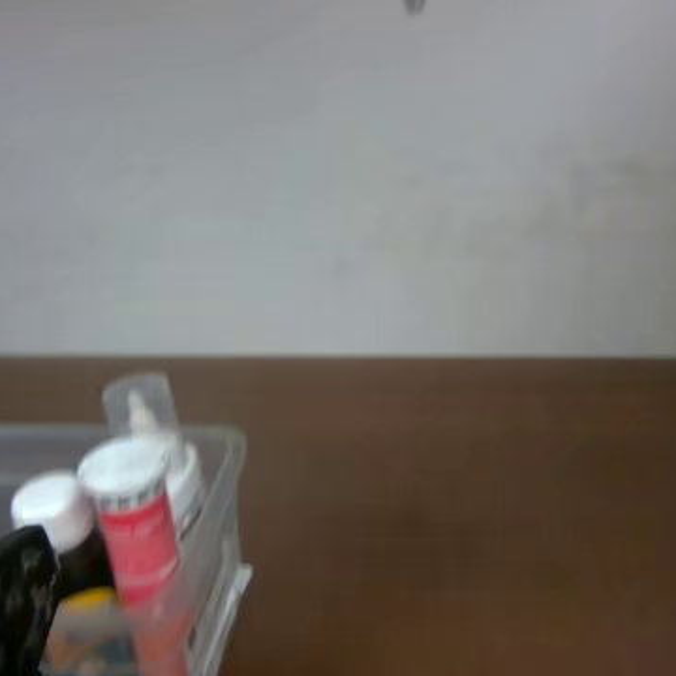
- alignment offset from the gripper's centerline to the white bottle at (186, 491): Left 79 millimetres; down 118 millimetres
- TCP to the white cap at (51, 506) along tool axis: 133 millimetres
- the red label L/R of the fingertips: Left
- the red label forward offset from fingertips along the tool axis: 111 millimetres
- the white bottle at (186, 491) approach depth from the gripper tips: 163 millimetres
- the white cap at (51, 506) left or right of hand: Left
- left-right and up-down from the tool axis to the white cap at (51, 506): Left 128 millimetres; down 103 millimetres
